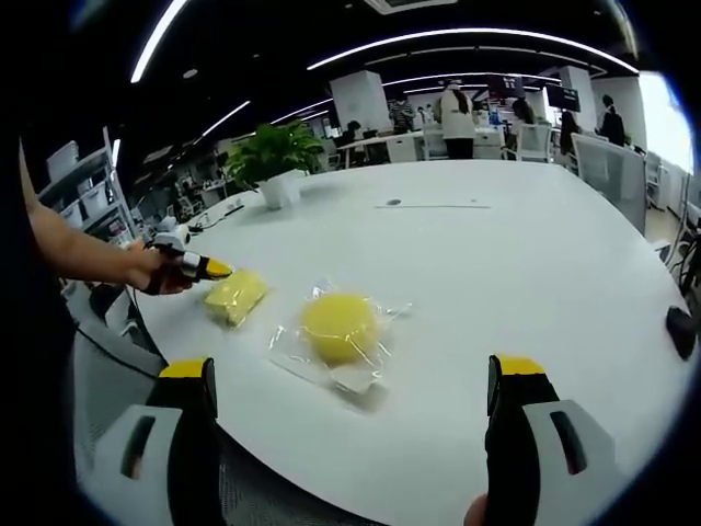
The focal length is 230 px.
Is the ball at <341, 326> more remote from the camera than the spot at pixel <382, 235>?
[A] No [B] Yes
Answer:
[A]
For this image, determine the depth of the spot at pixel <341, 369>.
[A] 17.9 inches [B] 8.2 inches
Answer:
[B]
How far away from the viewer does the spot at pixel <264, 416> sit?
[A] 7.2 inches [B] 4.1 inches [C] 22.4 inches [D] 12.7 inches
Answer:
[A]
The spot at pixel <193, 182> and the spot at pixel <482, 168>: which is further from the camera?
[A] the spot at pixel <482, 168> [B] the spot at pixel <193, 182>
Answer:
[B]
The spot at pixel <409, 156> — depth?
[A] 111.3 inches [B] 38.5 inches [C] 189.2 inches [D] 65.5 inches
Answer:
[A]
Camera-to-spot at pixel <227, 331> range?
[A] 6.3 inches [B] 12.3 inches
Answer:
[B]
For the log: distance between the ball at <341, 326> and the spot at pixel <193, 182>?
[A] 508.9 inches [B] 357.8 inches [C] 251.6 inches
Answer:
[C]
